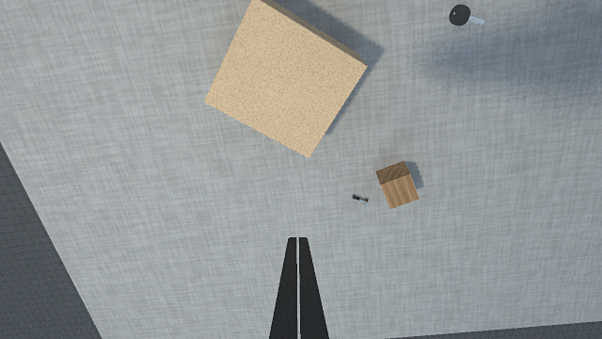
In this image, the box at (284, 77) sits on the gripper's left.
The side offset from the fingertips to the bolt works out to 10.0 cm to the right.
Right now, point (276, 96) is 27.5 cm from the gripper tips.
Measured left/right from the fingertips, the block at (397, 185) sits 14.0 cm to the right.
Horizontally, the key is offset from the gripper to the right.
